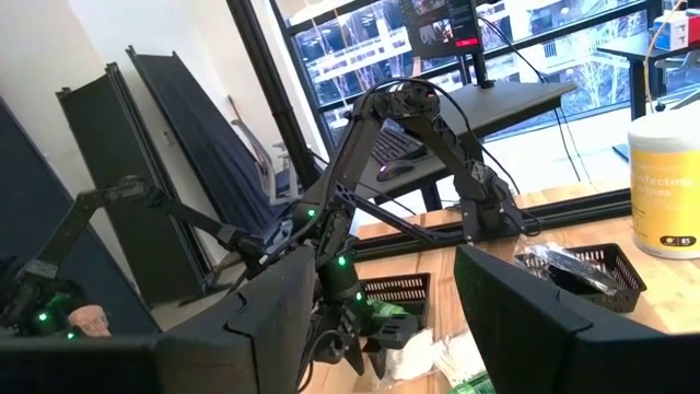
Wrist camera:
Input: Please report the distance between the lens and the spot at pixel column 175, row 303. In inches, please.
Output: 111.0
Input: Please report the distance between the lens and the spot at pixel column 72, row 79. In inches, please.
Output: 98.0
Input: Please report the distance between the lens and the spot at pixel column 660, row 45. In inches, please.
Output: 71.6
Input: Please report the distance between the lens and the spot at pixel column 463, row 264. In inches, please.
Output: 3.9
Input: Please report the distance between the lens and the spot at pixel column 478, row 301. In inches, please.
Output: 3.5
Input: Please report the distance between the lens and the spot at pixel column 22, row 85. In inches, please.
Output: 98.9
